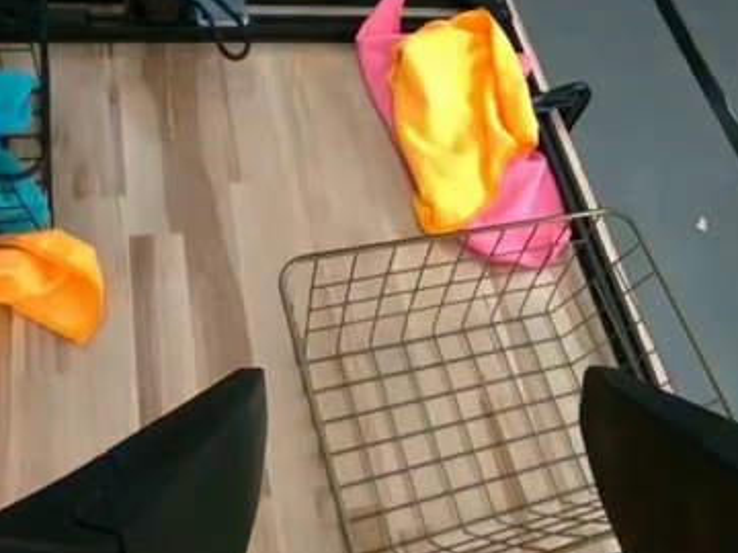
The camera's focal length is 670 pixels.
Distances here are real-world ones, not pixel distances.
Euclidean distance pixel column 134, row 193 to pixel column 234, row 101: 14.4 cm.
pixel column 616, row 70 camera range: 213.2 cm.
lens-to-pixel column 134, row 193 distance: 59.0 cm.
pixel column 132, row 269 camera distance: 55.4 cm.
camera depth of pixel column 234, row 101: 66.2 cm.
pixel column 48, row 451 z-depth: 47.5 cm.
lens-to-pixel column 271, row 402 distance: 52.5 cm.
